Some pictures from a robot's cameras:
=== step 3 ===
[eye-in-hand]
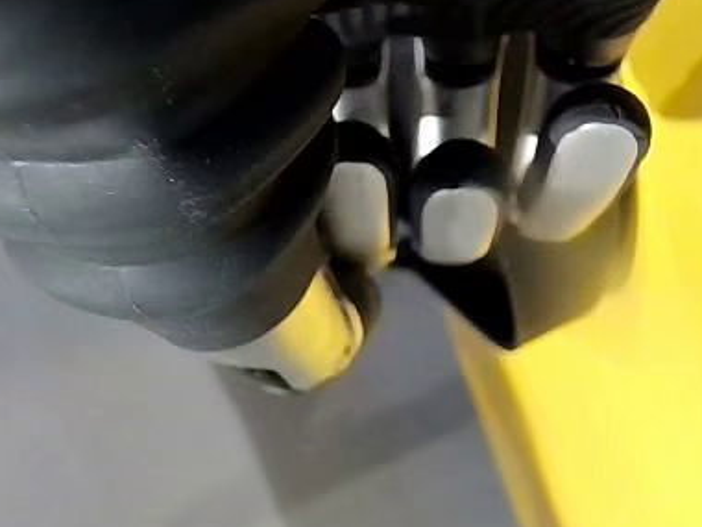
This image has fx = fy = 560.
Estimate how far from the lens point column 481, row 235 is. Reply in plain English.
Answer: 0.112 m, roughly.
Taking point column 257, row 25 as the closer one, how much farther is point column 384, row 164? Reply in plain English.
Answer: Looks like 0.050 m.
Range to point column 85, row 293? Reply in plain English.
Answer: Depth: 0.064 m.
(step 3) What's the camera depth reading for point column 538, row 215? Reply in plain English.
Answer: I'd estimate 0.111 m.
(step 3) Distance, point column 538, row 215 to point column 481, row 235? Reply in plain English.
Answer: Roughly 0.012 m in a straight line.
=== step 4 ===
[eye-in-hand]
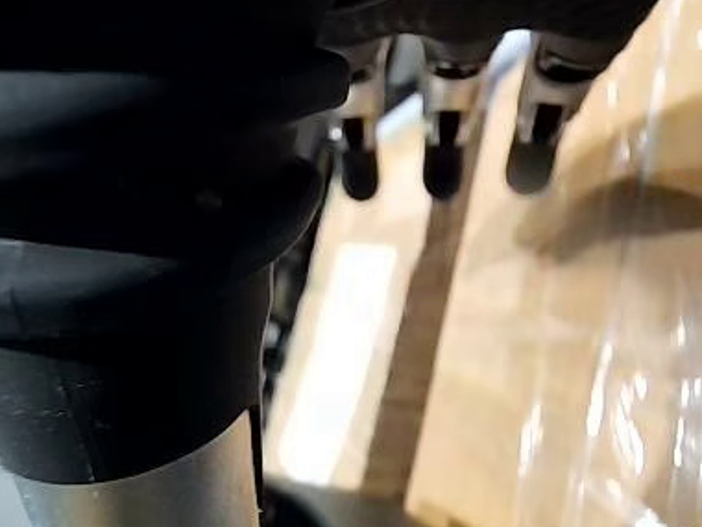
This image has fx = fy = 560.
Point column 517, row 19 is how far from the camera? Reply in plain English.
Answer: About 0.084 m.
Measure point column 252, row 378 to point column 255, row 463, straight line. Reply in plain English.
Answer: About 0.028 m, straight-line.
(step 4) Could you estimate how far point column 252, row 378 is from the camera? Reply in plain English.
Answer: Roughly 0.076 m.
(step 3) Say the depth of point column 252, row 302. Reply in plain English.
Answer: Estimated at 0.069 m.
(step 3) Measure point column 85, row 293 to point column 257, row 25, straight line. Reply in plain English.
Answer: I get 0.035 m.
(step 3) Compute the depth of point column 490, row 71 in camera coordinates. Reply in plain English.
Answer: Point column 490, row 71 sits about 0.097 m away.
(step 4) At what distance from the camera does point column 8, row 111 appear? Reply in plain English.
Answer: Maybe 0.045 m.
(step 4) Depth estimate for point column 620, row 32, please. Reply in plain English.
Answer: Maybe 0.089 m.
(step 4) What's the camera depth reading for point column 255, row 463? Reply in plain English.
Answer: About 0.097 m.
